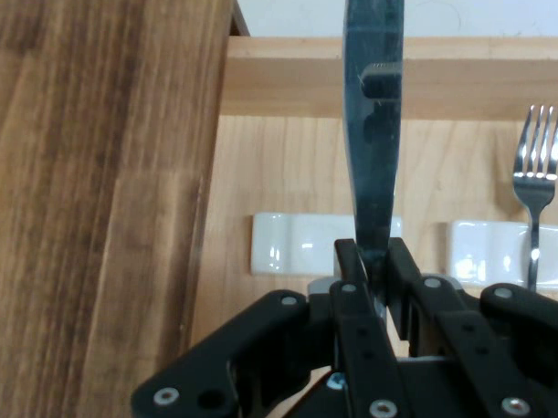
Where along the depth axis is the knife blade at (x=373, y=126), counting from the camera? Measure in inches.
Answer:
approx. 6.7in
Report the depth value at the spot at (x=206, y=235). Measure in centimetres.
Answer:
approx. 40.2cm
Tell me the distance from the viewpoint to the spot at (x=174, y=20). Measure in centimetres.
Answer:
approx. 33.1cm
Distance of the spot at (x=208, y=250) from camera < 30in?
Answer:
yes
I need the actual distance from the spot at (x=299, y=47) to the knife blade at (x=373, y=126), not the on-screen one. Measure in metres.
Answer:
approx. 0.187m
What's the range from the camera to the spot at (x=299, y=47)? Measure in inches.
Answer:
approx. 13.4in
